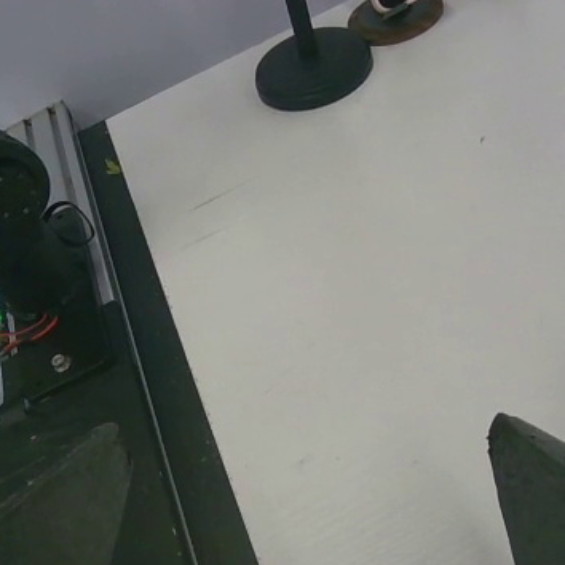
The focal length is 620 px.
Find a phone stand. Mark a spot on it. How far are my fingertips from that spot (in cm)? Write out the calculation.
Where the fingertips would meet: pixel (308, 434), depth ≈ 14.9 cm
Phone stand: pixel (393, 26), depth ≈ 58.7 cm
Ahead = object depth - fingertip depth = 58.7 - 14.9 = 43.8 cm
Right of the fingertips ≈ 7.6 cm
Down from the fingertips ≈ -33.5 cm
Straight-line distance = √(ahead² + right² + down²) = √(43.8² + 7.6² + (-33.5)²) = 55.7 cm
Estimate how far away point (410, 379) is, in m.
0.37
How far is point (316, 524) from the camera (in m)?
0.34
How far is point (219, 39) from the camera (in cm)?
71.1
